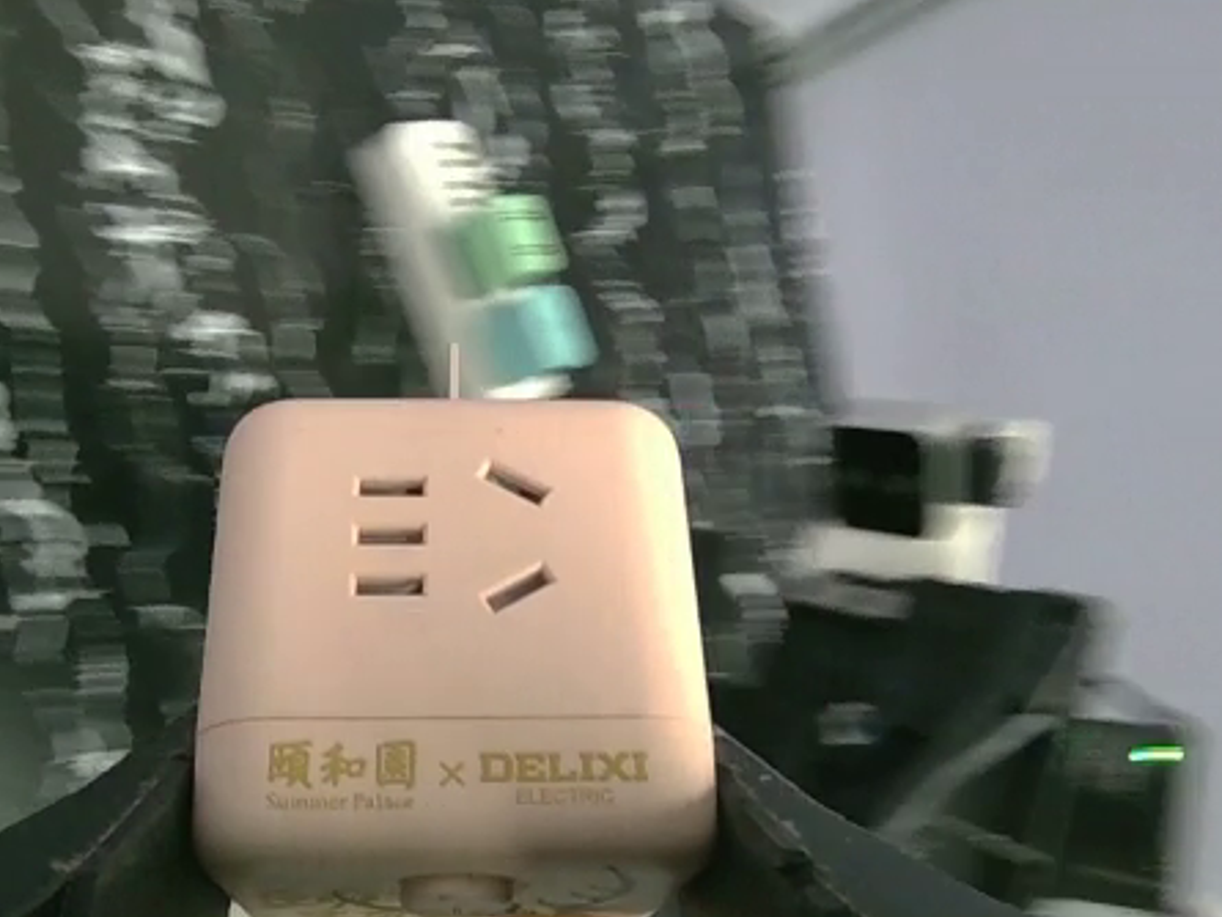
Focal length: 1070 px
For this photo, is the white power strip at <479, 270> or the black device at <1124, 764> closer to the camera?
Depth-wise, of the white power strip at <479, 270> and the black device at <1124, 764>, the nearer is the black device.
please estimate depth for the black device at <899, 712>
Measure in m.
The black device at <899, 712> is at a depth of 0.333 m.
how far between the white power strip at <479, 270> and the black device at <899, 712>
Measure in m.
The distance separating the white power strip at <479, 270> and the black device at <899, 712> is roughly 0.337 m.
